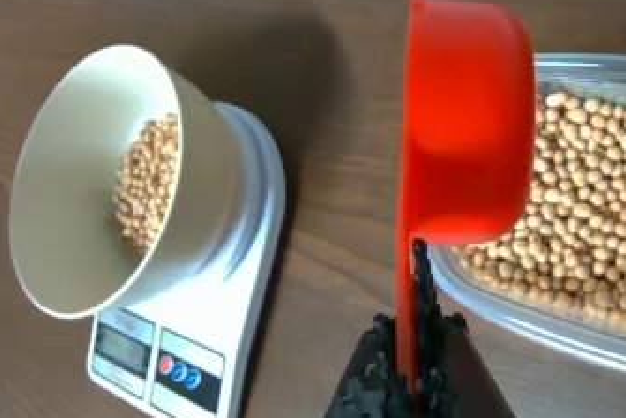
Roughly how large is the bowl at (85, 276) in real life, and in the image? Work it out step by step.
Actual span ≈ 16.4 cm
Edges: (32, 303), (196, 90)
Apparent span = √((196 − 32)² + (303 − 90)²) = 269 px
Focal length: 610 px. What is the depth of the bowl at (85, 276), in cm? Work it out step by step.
Distance = focal length × actual span ÷ apparent span = 610 × 16.4 ÷ 269 = 37.2 cm
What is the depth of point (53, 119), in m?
0.415
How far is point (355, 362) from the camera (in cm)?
8.8
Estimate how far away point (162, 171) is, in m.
0.420
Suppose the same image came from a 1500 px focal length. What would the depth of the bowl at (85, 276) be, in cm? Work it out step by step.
Distance = focal length × actual span ÷ apparent span = 1500 × 16.4 ÷ 269 = 91.4 cm
